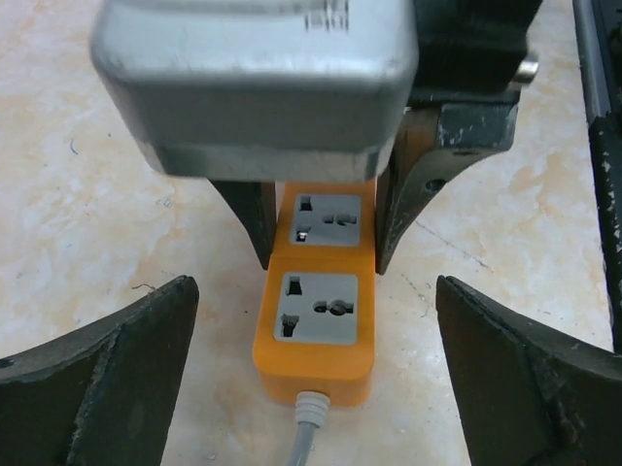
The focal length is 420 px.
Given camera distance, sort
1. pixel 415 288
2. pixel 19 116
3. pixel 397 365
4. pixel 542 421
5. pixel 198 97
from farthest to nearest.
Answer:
pixel 19 116 → pixel 415 288 → pixel 397 365 → pixel 542 421 → pixel 198 97

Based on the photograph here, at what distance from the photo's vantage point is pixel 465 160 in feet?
0.413

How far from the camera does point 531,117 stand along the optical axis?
30.0 centimetres

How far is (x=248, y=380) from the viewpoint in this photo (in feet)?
0.685

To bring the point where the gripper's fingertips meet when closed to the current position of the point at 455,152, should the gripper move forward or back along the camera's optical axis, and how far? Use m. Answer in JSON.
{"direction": "back", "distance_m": 0.032}

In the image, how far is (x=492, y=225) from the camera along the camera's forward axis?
251 millimetres

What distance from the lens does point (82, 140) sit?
0.317m

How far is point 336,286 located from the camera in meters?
0.182

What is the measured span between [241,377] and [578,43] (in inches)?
14.85

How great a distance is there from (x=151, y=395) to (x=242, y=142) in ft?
0.262

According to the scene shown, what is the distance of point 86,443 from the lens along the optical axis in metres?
0.079

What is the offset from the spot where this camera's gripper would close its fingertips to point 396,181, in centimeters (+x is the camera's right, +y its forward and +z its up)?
(3.0, 0.6, 3.9)

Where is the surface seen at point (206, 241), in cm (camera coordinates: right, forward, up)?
(-6.4, 25.8, -0.5)

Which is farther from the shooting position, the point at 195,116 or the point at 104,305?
the point at 104,305

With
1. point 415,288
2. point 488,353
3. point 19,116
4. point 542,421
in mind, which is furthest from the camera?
point 19,116

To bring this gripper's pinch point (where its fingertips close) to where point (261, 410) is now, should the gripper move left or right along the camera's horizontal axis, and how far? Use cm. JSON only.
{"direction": "left", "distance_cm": 2.5}

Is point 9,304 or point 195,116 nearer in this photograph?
point 195,116

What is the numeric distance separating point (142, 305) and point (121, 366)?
0.023 metres

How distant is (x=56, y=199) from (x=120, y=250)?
0.071m

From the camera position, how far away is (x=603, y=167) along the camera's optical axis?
269 mm

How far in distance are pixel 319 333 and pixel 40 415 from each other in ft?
0.374

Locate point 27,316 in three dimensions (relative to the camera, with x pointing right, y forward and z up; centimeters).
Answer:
(-16.0, 23.7, -4.7)

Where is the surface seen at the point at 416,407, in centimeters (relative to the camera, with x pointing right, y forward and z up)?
(5.0, 19.7, -8.2)

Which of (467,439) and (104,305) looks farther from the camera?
(104,305)

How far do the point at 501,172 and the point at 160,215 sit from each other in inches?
8.81

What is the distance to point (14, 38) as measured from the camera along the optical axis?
1.341 feet

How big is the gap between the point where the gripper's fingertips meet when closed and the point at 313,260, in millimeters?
42
